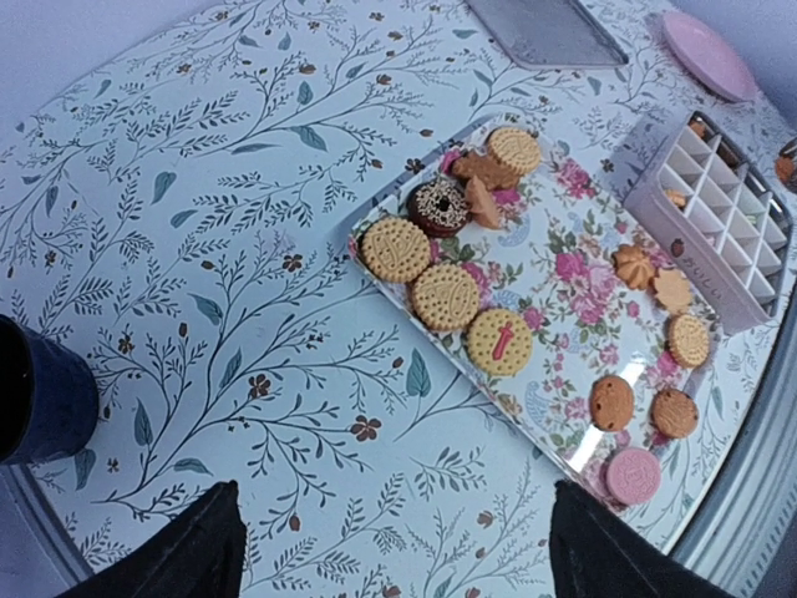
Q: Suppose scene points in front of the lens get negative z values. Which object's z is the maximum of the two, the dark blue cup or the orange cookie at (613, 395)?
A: The dark blue cup.
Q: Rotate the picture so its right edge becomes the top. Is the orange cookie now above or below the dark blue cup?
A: Above.
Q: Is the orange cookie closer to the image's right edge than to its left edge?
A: Yes.
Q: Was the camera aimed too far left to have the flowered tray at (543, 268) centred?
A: Yes.
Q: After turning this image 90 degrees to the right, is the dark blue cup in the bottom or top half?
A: Top.
